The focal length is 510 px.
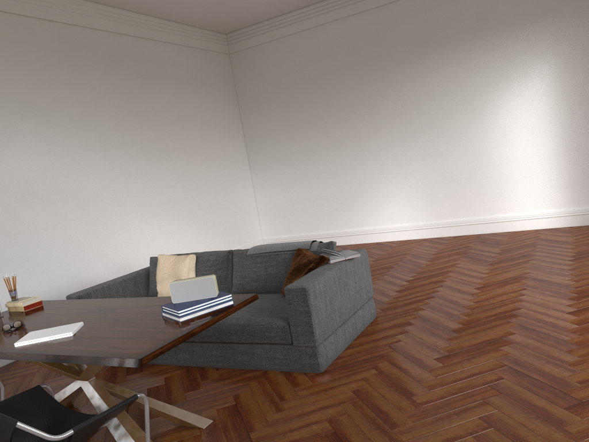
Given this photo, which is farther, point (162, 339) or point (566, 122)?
point (566, 122)

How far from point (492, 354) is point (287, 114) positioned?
6.31 m

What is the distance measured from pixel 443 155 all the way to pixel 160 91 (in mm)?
4368

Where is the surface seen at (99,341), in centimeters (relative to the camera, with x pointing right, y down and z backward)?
(-104, 58, -270)

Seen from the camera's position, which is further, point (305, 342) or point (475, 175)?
point (475, 175)

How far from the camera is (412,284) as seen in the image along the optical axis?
560 cm

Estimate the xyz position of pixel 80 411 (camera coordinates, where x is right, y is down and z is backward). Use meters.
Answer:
(-1.56, 1.31, -3.72)

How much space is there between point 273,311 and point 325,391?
884 millimetres

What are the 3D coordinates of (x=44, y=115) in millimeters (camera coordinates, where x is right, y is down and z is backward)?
(-2878, -1341, -5859)

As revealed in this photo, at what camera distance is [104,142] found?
6.59 m

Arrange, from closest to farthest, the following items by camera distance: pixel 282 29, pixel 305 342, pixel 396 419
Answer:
pixel 396 419
pixel 305 342
pixel 282 29

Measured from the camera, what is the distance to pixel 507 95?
7223 mm

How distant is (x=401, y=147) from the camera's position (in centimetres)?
807

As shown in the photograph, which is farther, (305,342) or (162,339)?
(305,342)

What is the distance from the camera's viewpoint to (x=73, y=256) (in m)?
6.04

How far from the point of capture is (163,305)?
3010 mm

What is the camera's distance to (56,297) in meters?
5.79

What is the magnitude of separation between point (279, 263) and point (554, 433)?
2.70 m

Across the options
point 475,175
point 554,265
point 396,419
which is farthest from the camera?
point 475,175

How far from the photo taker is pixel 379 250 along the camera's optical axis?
7.81 m

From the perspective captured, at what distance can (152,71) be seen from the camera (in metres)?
7.45

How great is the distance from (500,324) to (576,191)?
4.02 m

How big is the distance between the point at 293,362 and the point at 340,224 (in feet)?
17.2
